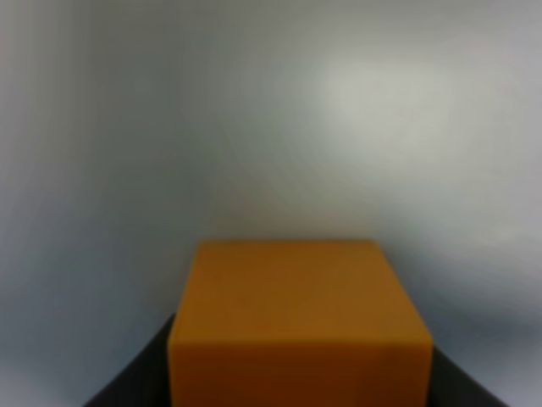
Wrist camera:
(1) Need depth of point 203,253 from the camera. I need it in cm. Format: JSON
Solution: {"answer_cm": 12}
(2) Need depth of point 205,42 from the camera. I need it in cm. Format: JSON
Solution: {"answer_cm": 11}
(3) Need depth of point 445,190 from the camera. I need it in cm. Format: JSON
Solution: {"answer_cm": 12}
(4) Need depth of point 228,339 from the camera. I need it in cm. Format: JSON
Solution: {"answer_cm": 9}
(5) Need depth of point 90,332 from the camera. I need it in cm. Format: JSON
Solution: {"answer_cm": 14}
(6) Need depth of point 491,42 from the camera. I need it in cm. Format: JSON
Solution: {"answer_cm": 11}
